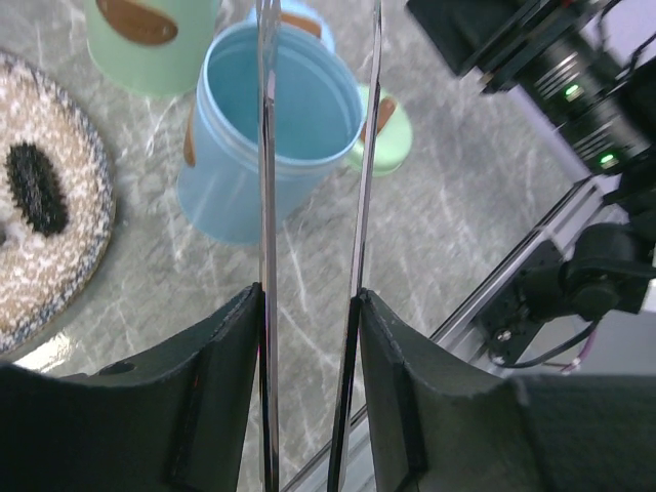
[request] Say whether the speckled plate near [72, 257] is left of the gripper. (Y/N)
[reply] Y.
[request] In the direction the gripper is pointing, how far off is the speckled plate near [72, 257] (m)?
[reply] Around 0.100 m to go.
